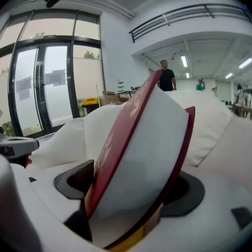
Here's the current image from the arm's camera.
Give me the range from the camera to the spot at pixel (96, 63).
Answer: ~1.83 m
i need the depth for the spot at pixel (62, 90)
Answer: ~1.39 m
Judging by depth only, is the spot at pixel (85, 85) nearer to the viewer than the spot at pixel (70, 125)?
Answer: No
